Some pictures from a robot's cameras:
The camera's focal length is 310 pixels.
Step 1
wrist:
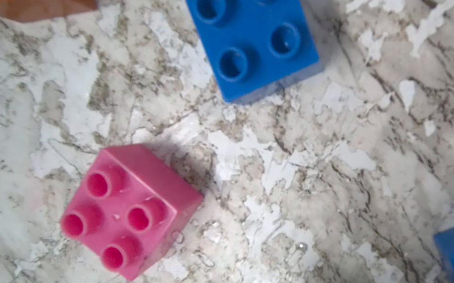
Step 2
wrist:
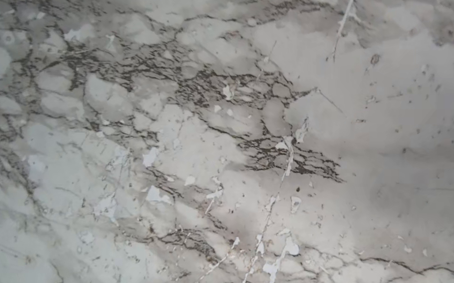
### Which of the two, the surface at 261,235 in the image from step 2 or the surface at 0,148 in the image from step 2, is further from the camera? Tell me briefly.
the surface at 0,148 in the image from step 2

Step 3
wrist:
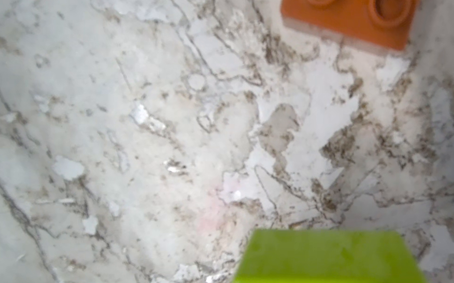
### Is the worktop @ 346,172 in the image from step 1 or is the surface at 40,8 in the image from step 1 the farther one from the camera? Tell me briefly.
The surface at 40,8 in the image from step 1 is deeper.

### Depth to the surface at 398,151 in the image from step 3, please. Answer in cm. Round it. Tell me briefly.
9 centimeters.

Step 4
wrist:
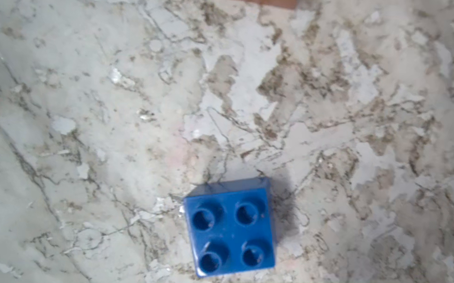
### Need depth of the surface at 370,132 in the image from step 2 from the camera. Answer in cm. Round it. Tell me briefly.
Roughly 18 centimeters from the viewpoint.

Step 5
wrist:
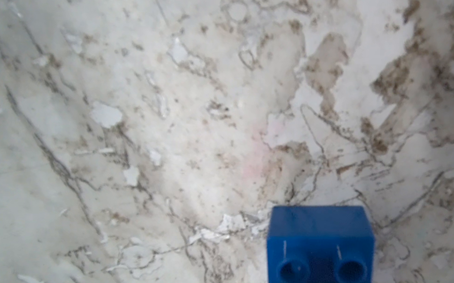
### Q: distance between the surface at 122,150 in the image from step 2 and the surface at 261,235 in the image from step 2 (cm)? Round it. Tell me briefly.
That's roughly 11 centimeters.

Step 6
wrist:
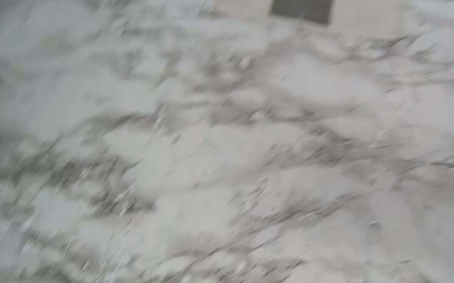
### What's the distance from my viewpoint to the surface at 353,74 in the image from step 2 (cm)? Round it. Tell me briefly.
19 centimeters, roughly.

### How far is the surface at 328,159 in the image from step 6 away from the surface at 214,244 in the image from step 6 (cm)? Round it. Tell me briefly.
Approximately 14 centimeters.

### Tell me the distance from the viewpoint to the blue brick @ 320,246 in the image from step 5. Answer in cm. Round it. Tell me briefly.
The blue brick @ 320,246 in the image from step 5 sits about 9 centimeters away.

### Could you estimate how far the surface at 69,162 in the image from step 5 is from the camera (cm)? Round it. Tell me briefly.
Approximately 12 centimeters.

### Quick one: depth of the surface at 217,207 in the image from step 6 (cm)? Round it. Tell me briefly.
32 centimeters.

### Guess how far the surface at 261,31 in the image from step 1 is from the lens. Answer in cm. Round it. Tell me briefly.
I'd say 10 centimeters.

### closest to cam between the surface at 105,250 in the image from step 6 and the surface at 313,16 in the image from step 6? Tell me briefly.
the surface at 105,250 in the image from step 6

